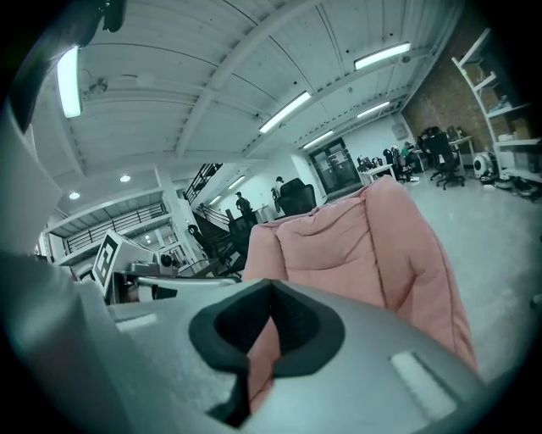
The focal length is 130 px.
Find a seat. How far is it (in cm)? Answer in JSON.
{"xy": [298, 199], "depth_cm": 176.2}
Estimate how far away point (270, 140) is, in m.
3.961
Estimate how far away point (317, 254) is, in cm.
46.4
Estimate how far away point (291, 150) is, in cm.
462.3
